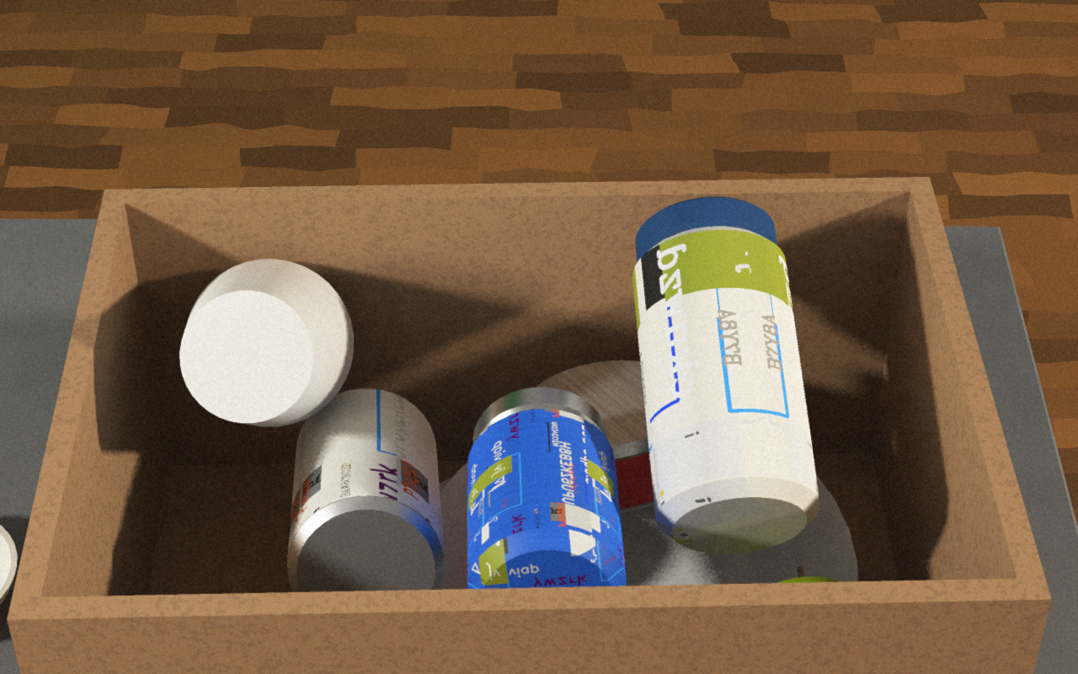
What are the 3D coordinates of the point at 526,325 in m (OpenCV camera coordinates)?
(-0.006, -0.005, 0.977)

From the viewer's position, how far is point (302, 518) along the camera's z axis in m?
0.851

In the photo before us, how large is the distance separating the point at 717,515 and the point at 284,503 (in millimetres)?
277

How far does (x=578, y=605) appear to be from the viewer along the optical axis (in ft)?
2.426

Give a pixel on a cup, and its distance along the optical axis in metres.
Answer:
[267, 344], 0.833 metres

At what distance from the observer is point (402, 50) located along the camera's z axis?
298.5 centimetres

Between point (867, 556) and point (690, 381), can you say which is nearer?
point (690, 381)

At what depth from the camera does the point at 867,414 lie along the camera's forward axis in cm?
102.2

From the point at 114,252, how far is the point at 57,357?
223 mm

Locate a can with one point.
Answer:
[365, 498]

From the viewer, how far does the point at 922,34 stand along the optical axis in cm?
301.8

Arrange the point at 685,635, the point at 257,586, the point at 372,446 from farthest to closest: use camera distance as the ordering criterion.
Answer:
1. the point at 257,586
2. the point at 372,446
3. the point at 685,635

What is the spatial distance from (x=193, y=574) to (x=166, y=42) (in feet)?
7.001

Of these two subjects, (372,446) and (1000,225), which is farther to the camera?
(1000,225)

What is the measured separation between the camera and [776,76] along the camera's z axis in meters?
2.935

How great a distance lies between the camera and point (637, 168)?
9.065 ft

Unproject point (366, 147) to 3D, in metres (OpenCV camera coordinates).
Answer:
(-0.238, -0.262, 2.801)

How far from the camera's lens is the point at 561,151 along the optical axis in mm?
2794

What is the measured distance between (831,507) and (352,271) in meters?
0.248
